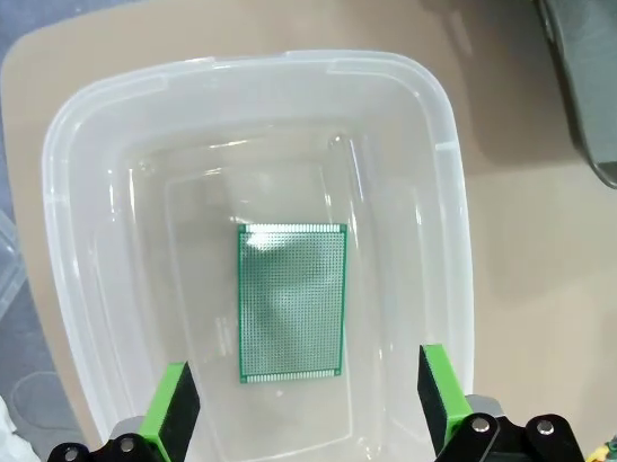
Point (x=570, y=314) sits 0.380 metres from the camera.
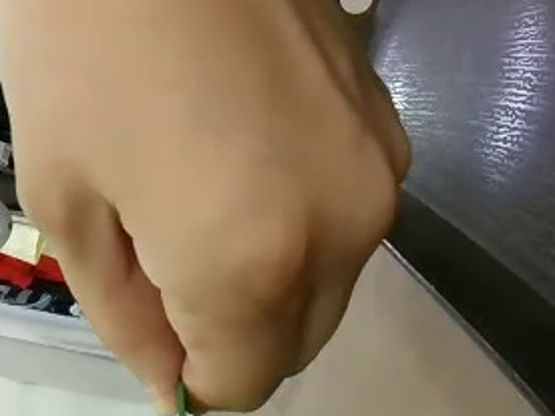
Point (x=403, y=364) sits 0.471 metres from the camera.
